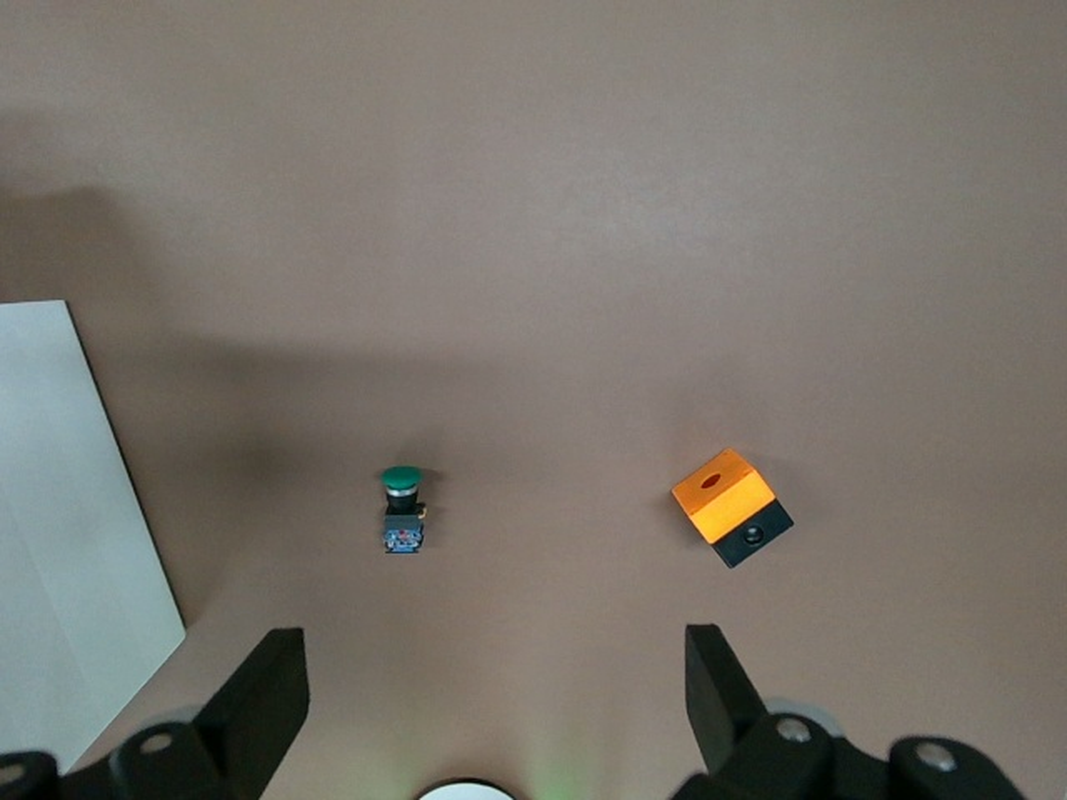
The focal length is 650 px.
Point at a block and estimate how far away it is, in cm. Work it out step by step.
Position in the image: (727, 500)
Opposite edges: (704, 467), (761, 547)
Apparent span = sqrt((761 - 704)^2 + (547 - 467)^2) = 98 px
Real span: about 8.9 cm
Distance = focal length * real span / apparent span = 650 * 8.9 / 98 = 59.0 cm
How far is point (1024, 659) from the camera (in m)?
0.691
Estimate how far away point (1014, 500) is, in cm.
65.0
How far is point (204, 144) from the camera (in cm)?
56.0
